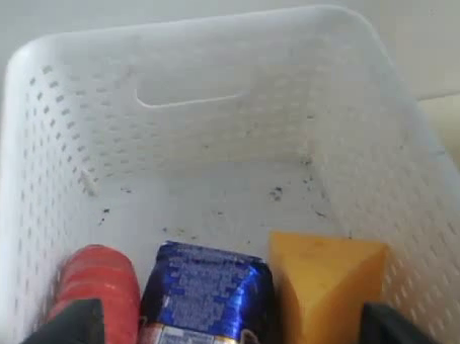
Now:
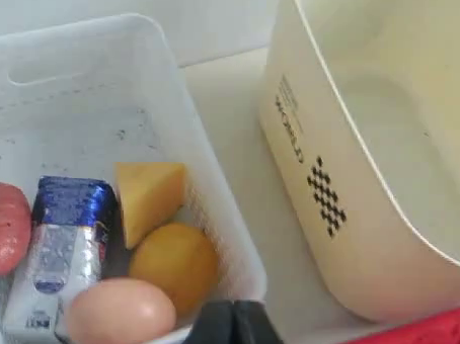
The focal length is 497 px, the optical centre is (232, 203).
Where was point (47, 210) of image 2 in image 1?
[166, 301]
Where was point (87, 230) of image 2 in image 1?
out of view
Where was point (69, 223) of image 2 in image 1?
[201, 328]
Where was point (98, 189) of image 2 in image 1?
[252, 272]
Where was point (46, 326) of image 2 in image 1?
out of view
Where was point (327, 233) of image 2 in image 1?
out of view
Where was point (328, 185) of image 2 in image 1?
out of view
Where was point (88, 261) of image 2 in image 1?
out of view
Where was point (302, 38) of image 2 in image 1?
out of view
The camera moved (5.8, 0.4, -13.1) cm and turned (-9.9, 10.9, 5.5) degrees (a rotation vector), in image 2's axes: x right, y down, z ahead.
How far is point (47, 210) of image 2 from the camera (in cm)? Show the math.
Same point in image 1: (166, 301)
Lens distortion: small
With the camera's turn undone = (166, 301) rotated by (9.9, -10.9, -5.5) degrees = (74, 227)
Disparity in x = 74 - 47 = 27 px
Pixels from centre = 74 - 232 = -158 px
Depth = (focal length * move right - pixels from centre * move ahead) / disparity = (497 * 5.8 - (-158) * (-13.1)) / 27 = (2882.6 - 2069.8) / 27 = 812.8 / 27 = 30.1 cm
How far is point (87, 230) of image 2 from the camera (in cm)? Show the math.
Same point in image 1: out of view, so can't triangulate
Depth by eye ~ 30.3 cm
